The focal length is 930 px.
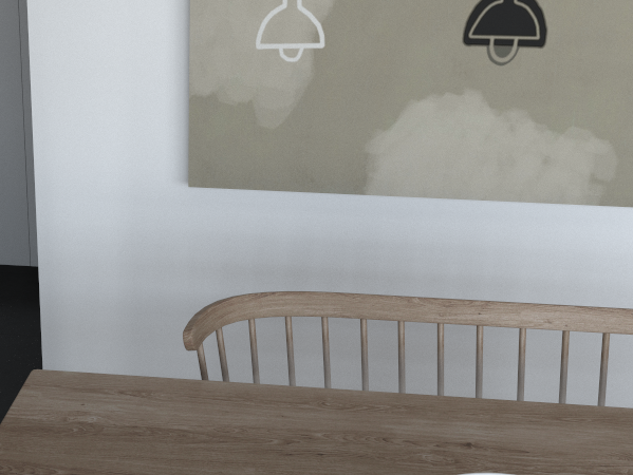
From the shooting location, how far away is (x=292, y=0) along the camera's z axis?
244cm

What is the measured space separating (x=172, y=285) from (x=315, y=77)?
0.77 m

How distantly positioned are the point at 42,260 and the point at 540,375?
153 cm

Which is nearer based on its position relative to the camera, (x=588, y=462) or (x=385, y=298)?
(x=588, y=462)

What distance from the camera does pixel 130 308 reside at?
2.83 metres

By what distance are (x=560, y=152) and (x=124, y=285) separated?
131cm

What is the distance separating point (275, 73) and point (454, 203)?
2.10 feet

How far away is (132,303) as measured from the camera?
2.82 m

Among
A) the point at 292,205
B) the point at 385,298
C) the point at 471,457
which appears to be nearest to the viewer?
the point at 471,457

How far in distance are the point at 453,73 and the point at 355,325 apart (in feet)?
2.67

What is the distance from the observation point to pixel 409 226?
8.97 ft

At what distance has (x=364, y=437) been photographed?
5.24 feet

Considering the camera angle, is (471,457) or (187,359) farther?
(187,359)

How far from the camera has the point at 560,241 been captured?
275 centimetres

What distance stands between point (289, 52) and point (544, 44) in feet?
2.19

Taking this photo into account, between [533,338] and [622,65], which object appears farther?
[533,338]

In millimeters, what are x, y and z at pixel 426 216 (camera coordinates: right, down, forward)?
(310, -61, 2724)

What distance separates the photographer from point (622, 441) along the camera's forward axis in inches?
64.7

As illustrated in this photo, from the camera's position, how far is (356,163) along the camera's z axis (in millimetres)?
2607

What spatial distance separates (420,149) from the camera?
259 centimetres

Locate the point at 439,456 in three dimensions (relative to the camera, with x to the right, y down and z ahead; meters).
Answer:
(0.19, 0.35, 1.56)

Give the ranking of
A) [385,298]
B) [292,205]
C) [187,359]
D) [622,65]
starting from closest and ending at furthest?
[385,298]
[622,65]
[292,205]
[187,359]

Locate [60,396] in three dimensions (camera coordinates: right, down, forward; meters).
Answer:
(-0.45, 0.28, 1.65)
